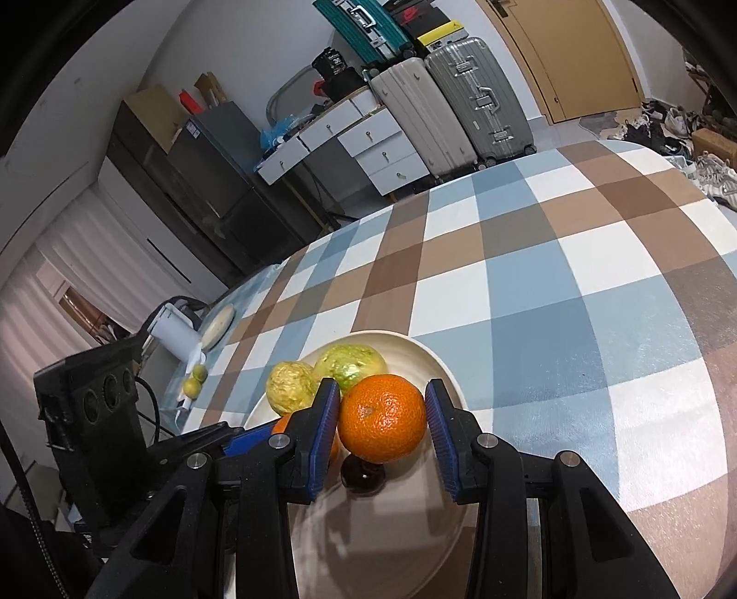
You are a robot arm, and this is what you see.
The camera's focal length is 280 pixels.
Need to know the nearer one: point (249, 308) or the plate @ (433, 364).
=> The plate @ (433, 364)
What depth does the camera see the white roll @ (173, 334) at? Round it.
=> 91 cm
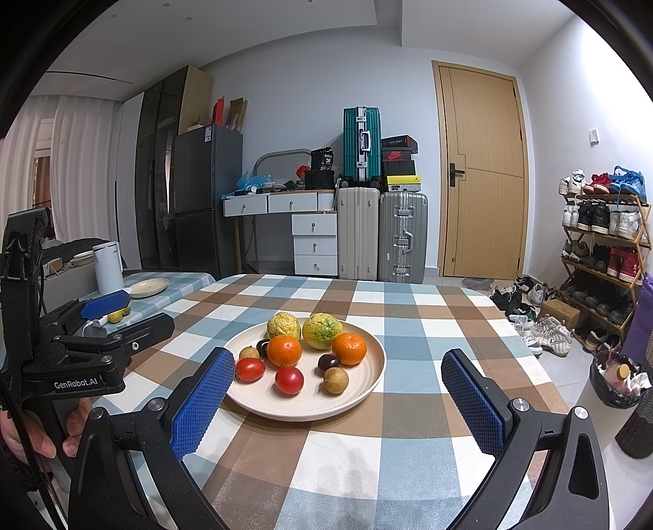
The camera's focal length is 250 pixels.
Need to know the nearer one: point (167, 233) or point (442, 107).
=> Point (442, 107)
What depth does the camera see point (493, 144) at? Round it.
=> 179 cm
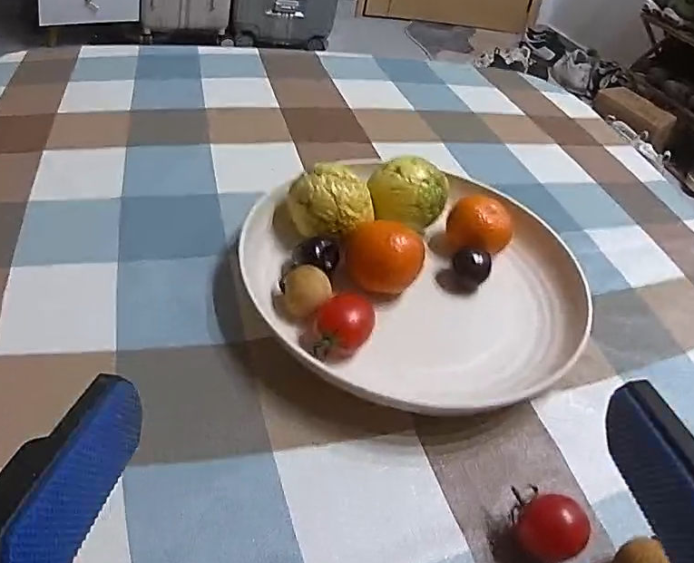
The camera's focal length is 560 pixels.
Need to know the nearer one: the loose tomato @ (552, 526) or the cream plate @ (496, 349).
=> The loose tomato
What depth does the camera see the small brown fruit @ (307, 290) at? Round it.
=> 28 cm
